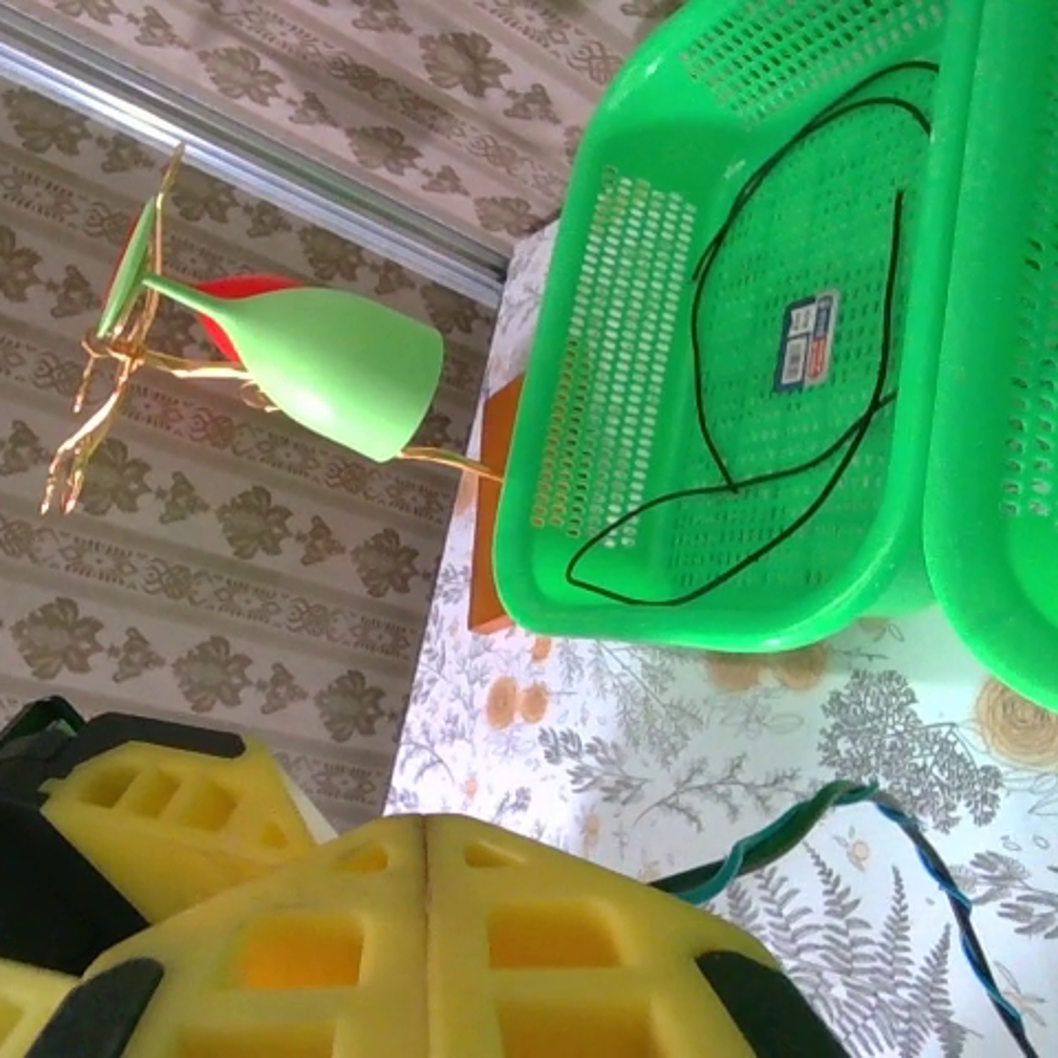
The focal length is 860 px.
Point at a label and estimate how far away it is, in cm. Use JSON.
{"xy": [810, 325], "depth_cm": 46.6}
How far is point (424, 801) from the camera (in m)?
0.687
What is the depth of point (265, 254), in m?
0.810
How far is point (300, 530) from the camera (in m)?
0.811
